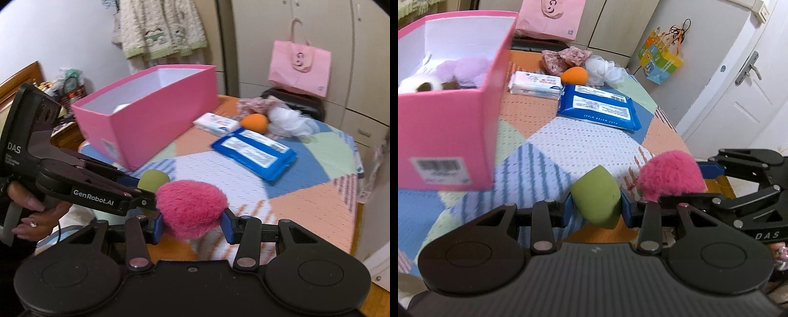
Measured from the camera, the pink box near (447, 127) is 78 millimeters away.
Measured from the camera, the counter near (569, 151) is 219 millimeters away.
Measured from the camera, pixel (542, 194) is 170 millimeters away.
Measured from the camera, the green sponge near (596, 195) is 128 millimeters away.
Measured from the camera, pixel (725, 145) is 1068 millimeters away.
